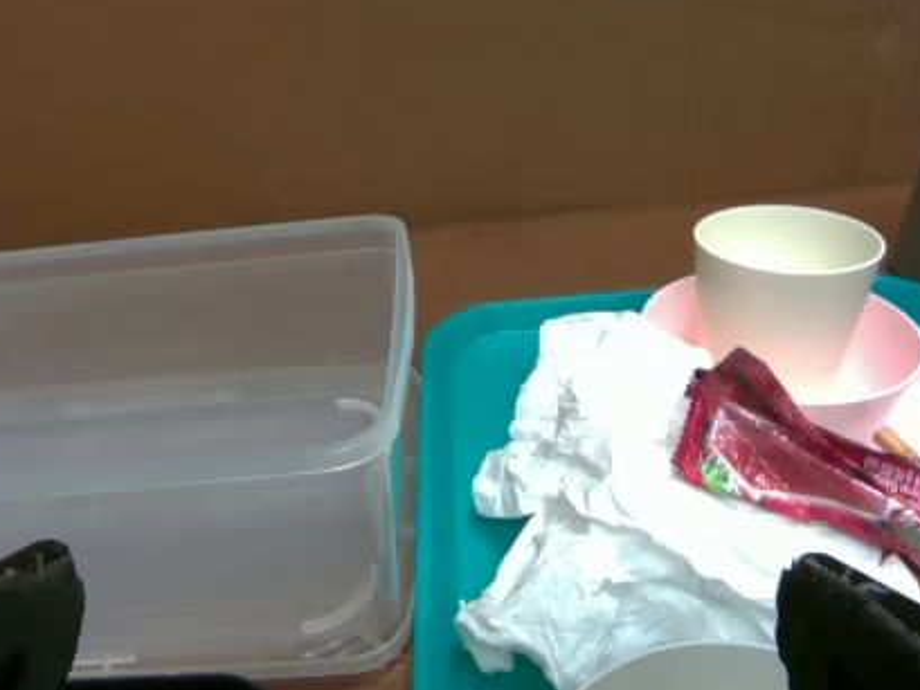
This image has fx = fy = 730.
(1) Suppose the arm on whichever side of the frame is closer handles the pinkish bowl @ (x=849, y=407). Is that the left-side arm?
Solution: no
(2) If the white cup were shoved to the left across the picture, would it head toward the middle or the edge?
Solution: the middle
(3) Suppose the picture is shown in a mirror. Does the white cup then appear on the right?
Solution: no
